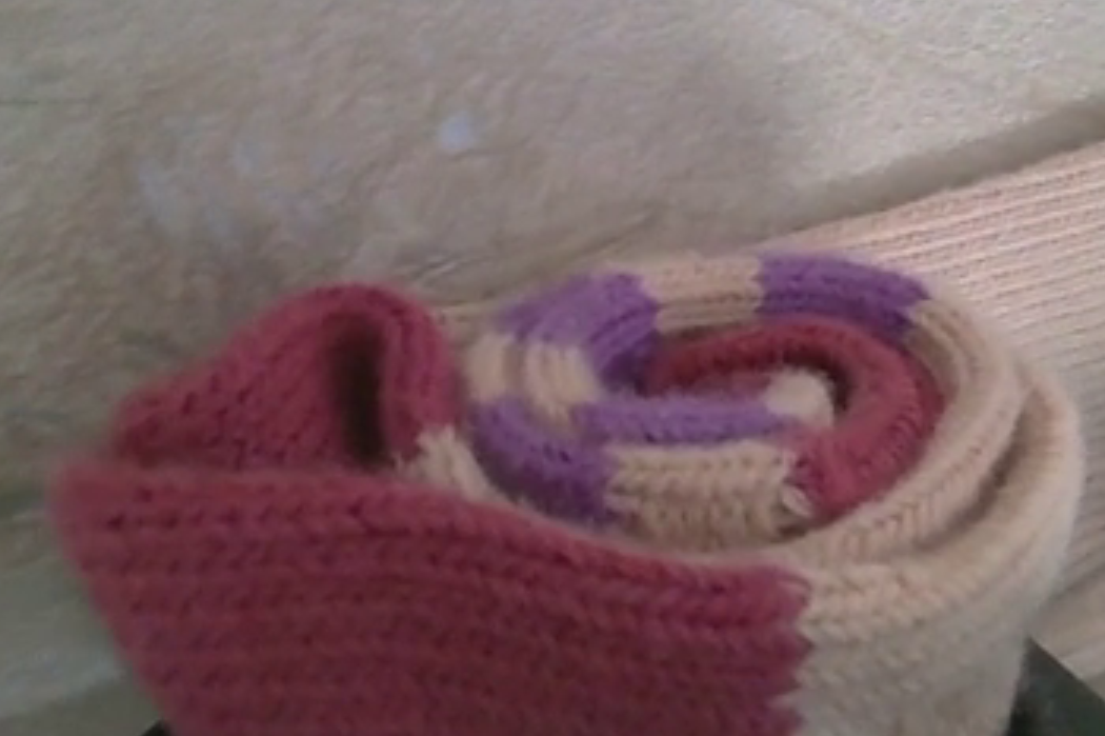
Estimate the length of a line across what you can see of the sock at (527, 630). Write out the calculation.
Physical size ≈ 5.2 cm
Edges: (115, 630), (1027, 630)
Apparent size = 1027 − 115 = 912 px
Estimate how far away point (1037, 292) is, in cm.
11.8
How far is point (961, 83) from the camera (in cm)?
11.8
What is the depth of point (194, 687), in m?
0.064
